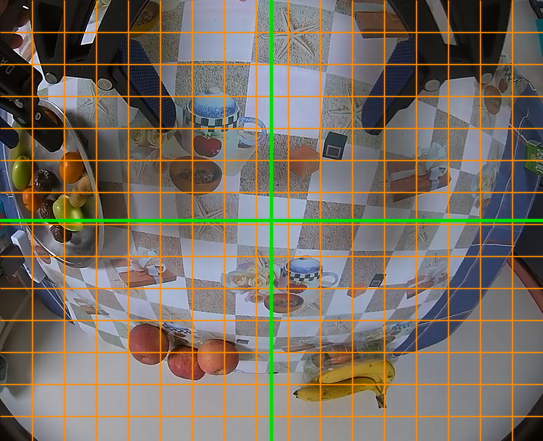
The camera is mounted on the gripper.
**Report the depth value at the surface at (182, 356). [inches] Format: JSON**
{"answer_in": 13.4}

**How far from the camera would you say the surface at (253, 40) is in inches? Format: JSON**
{"answer_in": 5.6}

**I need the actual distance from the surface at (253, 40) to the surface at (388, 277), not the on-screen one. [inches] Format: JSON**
{"answer_in": 12.9}

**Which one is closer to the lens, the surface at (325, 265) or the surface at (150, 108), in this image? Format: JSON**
{"answer": "surface at (150, 108)"}

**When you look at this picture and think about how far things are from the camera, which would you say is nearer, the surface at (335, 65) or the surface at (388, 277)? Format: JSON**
{"answer": "surface at (335, 65)"}

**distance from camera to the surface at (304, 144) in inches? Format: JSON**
{"answer_in": 7.5}

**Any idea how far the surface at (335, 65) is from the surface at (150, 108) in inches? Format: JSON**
{"answer_in": 6.3}

